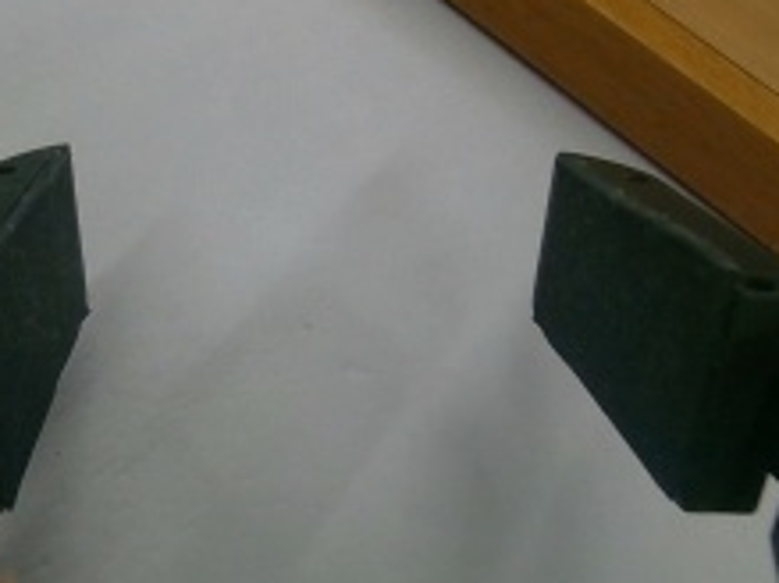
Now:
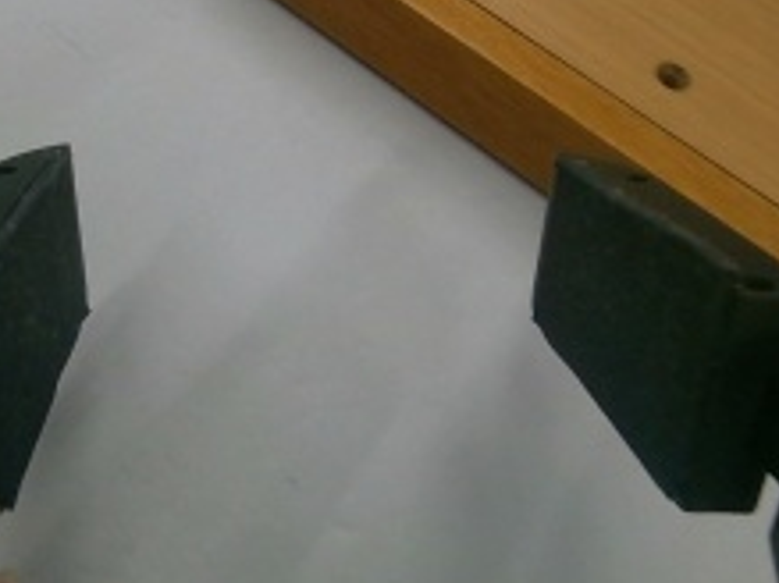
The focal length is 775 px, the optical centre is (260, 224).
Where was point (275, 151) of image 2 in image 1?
[294, 24]
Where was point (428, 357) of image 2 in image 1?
[428, 211]
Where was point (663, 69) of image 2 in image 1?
out of view
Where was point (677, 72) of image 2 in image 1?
out of view
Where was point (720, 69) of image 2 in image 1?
out of view
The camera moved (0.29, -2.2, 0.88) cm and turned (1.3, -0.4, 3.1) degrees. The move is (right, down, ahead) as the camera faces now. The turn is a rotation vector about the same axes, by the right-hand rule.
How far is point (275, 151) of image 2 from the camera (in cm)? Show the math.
Same point in image 1: (294, 24)
Lens distortion: small
Without the rotation = (294, 24) rotated by (-1.3, 0.4, -3.1) degrees = (289, 41)
Shift in y = 41 − 151 = -110 px
Pixels from centre = 41 − 224 = -183 px
Depth = (focal length × move down − pixels from centre × move ahead) ÷ shift = (775 × (-2.2) − (-183) × 0.88) ÷ (-110) = (-1705 − (-161.04)) ÷ (-110) = -1543.96 ÷ (-110) = 14.0 cm
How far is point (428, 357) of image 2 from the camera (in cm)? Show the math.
Same point in image 1: (428, 211)
Lens distortion: small
Without the rotation = (428, 211) rotated by (-1.3, 0.4, -3.1) degrees = (433, 219)
Shift in y = 219 − 357 = -138 px
Pixels from centre = 219 − 224 = -5 px
Depth = (focal length × move down − pixels from centre × move ahead) ÷ shift = (775 × (-2.2) − (-5) × 0.88) ÷ (-138) = (-1705 − (-4.4)) ÷ (-138) = -1700.6 ÷ (-138) = 12.3 cm
